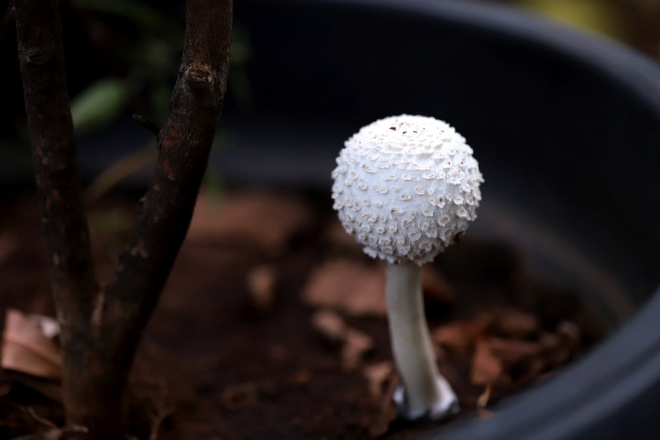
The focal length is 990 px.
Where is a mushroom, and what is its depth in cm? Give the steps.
Position in the image: (408, 230)
Opposite edges: (400, 117), (419, 415)
Apparent size = √((419 − 400)² + (415 − 117)²) = 299 px
Actual size ≈ 8.3 cm
Depth = focal length × actual size ÷ apparent size = 990 × 8.3 ÷ 299 = 27.5 cm
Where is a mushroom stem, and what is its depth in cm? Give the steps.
Position in the image: (414, 347)
Opposite edges: (397, 264), (430, 417)
Apparent size = √((430 − 397)² + (417 − 264)²) = 157 px
Actual size ≈ 4.7 cm
Depth = focal length × actual size ÷ apparent size = 990 × 4.7 ÷ 157 = 29.6 cm
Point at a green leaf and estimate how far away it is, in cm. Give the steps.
Position in the image: (98, 104)
Opposite edges: (73, 126), (125, 83)
Apparent size = √((125 − 73)² + (126 − 83)²) = 67 px
Actual size ≈ 2.5 cm
Depth = focal length × actual size ÷ apparent size = 990 × 2.5 ÷ 67 = 36.9 cm
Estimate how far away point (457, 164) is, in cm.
27.2
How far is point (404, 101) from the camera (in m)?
0.40
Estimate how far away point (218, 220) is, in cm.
42.5
